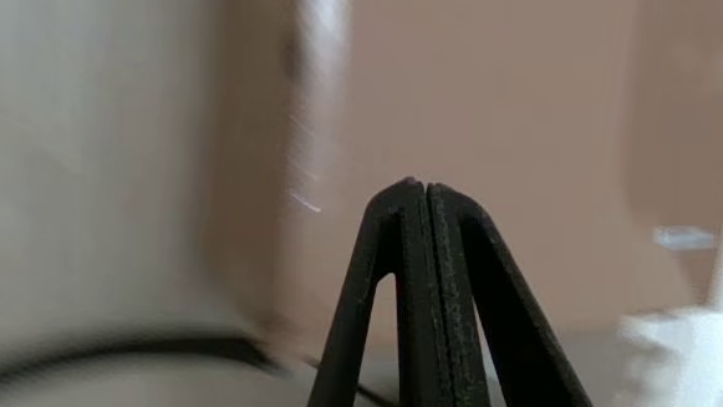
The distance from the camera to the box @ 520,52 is 47.4 cm.
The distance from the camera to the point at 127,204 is 47.6 cm.
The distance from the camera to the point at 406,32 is 44.5 cm.
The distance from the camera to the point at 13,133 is 43.5 cm.
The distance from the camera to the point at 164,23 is 44.9 cm.
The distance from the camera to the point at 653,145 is 52.9 cm.
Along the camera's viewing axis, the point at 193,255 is 50.4 cm out.
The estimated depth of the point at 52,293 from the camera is 47.2 cm.
